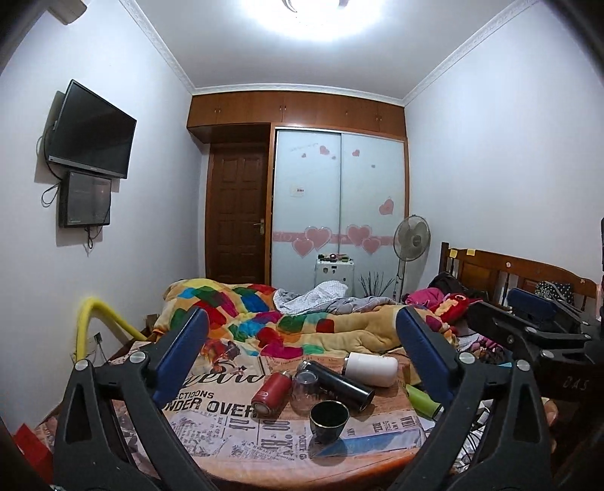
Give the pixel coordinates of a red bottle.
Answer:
(271, 392)

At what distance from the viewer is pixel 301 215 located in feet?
7.868

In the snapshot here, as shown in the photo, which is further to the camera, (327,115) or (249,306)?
(327,115)

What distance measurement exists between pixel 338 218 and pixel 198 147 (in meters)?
2.018

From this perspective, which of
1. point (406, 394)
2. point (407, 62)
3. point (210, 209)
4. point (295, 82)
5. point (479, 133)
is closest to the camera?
point (406, 394)

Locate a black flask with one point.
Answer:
(340, 383)

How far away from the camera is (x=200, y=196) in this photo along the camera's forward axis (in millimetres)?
2876

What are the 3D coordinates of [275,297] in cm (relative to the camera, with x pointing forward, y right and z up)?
(131.1, -15.6, -31.0)

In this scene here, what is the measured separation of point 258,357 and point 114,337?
1.207m

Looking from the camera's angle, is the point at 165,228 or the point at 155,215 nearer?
the point at 155,215

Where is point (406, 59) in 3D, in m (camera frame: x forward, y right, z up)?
(1.426, 0.929, 1.645)

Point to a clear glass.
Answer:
(302, 389)

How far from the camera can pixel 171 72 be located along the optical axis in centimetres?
152.1

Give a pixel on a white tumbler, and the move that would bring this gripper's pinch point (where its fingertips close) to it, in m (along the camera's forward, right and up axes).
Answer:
(371, 368), offset (0.364, 0.170, -0.273)

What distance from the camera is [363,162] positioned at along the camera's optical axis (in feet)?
7.736

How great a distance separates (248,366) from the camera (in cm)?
69.2

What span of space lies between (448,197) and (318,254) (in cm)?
142.2

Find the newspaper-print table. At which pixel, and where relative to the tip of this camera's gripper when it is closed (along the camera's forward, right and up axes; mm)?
[226,434], offset (207, -157, -360)

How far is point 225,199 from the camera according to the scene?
292.2 cm

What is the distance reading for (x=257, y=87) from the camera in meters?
2.149

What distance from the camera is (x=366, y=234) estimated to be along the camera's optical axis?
243.1cm

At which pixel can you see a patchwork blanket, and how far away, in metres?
[283, 321], 1.052 metres

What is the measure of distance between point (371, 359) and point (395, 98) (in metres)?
2.821
